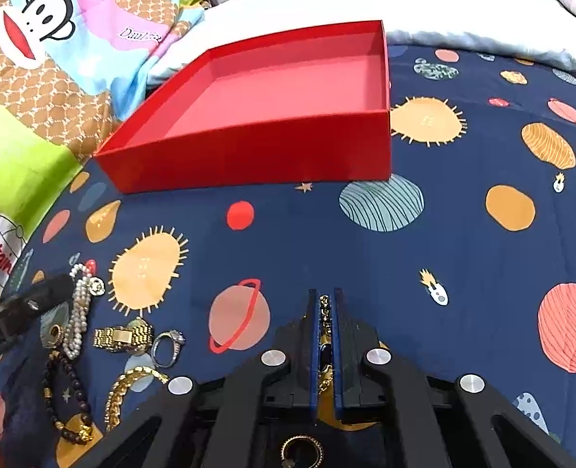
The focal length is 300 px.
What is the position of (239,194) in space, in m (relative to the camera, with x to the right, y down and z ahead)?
(-0.034, -0.027, 0.205)

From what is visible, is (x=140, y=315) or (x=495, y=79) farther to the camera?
(x=495, y=79)

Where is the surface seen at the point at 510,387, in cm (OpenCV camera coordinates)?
(9.2, 6.8, 8.9)

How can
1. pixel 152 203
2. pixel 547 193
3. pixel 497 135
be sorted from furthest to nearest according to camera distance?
1. pixel 152 203
2. pixel 497 135
3. pixel 547 193

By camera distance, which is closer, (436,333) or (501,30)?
(436,333)

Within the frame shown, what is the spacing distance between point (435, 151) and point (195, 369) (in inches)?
7.92

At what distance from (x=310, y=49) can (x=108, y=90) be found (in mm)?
325

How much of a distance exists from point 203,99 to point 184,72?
1.75 inches

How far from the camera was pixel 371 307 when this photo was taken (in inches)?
5.25

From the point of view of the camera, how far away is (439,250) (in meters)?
0.14

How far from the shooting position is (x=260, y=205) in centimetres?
19.3

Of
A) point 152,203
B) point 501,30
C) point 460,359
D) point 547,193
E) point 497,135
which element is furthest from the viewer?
point 501,30

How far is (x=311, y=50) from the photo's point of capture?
32.5cm

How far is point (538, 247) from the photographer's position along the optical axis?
121 millimetres

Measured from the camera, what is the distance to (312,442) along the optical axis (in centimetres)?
10.2

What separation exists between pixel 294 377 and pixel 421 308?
78 millimetres

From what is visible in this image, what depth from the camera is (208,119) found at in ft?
0.97

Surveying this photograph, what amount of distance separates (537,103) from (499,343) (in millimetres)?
250

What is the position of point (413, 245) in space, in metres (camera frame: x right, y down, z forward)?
(0.065, 0.006, 0.146)

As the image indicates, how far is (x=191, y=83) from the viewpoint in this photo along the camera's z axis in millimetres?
332

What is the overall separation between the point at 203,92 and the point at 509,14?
1.885 ft

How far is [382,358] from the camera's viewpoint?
0.246 ft
